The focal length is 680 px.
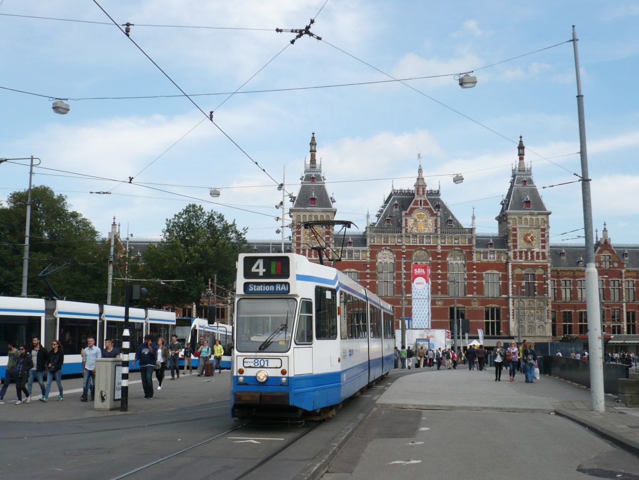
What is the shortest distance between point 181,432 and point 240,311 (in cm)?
224

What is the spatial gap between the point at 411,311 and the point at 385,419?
189 feet

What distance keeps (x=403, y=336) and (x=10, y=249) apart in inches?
1103

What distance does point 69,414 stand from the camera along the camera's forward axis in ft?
46.6

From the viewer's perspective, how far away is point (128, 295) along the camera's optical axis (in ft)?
48.3

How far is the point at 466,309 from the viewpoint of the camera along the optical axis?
244ft

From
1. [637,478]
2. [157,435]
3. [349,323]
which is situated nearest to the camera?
[637,478]

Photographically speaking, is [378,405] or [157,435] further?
[378,405]

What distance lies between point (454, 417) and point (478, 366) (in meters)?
25.0

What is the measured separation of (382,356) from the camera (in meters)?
21.6

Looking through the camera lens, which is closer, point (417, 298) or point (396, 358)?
point (396, 358)

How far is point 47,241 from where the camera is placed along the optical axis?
157 ft

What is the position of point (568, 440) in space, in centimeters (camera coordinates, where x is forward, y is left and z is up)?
(1109, -406, -327)

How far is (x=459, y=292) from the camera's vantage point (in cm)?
7469

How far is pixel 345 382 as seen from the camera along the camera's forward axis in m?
13.6

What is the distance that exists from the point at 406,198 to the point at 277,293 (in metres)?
67.1

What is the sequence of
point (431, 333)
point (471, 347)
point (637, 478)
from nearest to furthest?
point (637, 478)
point (471, 347)
point (431, 333)

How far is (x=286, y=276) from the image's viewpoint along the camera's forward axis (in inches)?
458

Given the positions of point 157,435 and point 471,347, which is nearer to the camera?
point 157,435

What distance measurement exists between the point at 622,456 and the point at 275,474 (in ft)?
17.0

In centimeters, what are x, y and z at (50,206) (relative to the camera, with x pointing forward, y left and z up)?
(4969, 1963, 243)

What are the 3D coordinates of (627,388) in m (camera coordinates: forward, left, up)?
(16.06, -7.28, -3.50)

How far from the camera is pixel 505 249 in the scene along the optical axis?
76250 millimetres
